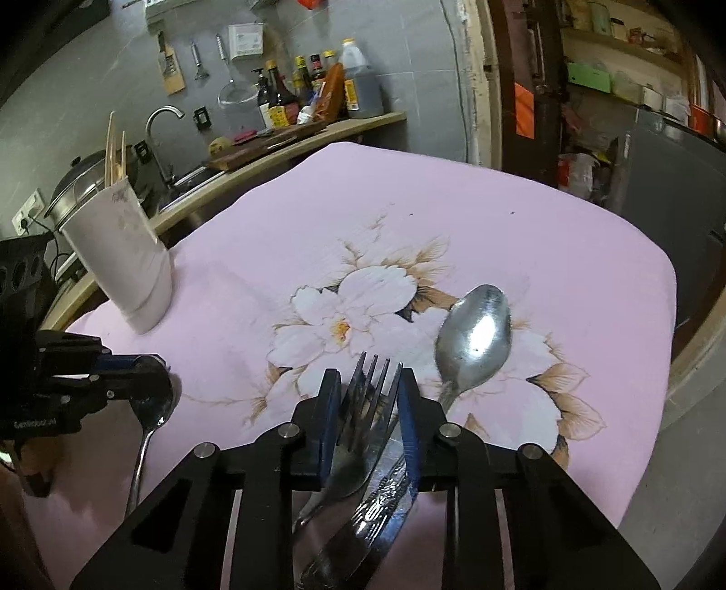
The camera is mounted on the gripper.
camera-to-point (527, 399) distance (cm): 10.5
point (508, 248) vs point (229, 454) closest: point (229, 454)
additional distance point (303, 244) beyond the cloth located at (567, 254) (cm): 7.2
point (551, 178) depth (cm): 103.1
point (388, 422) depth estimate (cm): 11.5
